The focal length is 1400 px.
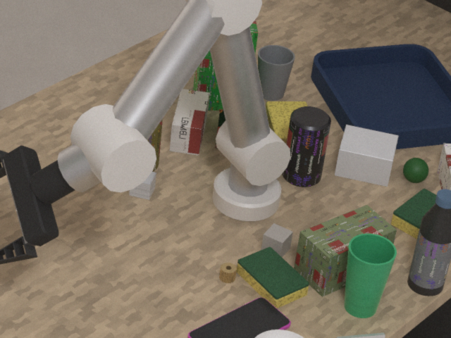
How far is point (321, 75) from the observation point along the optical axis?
8.241 feet

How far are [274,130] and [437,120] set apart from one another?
1.059 feet

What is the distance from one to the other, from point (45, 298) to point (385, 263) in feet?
1.620

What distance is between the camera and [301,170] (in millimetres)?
2275

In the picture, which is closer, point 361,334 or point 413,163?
point 361,334

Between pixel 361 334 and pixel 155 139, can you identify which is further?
pixel 155 139

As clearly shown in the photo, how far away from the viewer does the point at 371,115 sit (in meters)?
2.482

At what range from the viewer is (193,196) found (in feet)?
7.394

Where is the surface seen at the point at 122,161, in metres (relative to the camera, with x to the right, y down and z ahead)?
(-0.135, -0.010, 1.828)

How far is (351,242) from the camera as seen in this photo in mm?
2022

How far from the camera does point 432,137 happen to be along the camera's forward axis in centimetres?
242.1

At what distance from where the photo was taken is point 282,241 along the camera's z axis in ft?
6.990

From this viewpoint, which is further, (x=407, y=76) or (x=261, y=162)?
(x=407, y=76)

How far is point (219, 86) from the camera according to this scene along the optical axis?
2077 millimetres

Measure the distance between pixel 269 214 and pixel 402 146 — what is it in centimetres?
32.3

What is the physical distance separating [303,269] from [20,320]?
0.431m

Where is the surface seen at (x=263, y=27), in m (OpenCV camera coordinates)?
(0.073, -0.274, 2.694)
